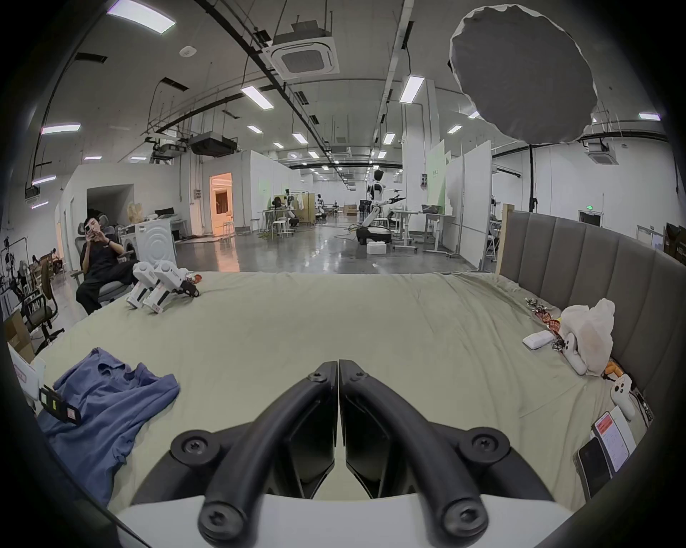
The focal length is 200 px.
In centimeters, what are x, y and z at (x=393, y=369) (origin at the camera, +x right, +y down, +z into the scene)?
(10.1, 19.3, 37.6)

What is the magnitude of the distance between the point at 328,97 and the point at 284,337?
7243 millimetres

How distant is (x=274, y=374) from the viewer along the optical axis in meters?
0.358

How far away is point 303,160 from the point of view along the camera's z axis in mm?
6599

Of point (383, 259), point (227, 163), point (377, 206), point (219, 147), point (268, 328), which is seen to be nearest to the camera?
point (268, 328)

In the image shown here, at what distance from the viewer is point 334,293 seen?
2.415 feet

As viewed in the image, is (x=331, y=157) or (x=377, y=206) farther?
(x=331, y=157)

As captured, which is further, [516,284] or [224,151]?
[224,151]

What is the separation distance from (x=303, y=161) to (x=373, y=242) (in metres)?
5.142

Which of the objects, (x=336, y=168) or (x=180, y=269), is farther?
(x=336, y=168)

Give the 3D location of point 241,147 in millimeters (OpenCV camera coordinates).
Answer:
(-3690, -4597, 5808)

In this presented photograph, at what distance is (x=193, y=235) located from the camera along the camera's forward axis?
5.741 m

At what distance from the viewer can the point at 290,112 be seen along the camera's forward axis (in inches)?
201.24

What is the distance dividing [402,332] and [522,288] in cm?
70.3

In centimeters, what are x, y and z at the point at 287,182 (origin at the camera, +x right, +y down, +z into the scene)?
(-201.6, -329.7, 661.5)

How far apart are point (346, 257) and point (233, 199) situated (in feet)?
17.376

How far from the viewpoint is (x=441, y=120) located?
15.688 feet

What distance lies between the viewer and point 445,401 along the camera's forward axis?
28.4cm

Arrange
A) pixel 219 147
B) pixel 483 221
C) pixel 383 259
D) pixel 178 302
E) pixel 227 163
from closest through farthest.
pixel 178 302 < pixel 483 221 < pixel 383 259 < pixel 219 147 < pixel 227 163

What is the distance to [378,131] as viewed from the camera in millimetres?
5963

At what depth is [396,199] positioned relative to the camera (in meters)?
3.690

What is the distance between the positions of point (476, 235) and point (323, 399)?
306.4cm

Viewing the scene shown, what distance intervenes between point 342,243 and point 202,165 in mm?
6367
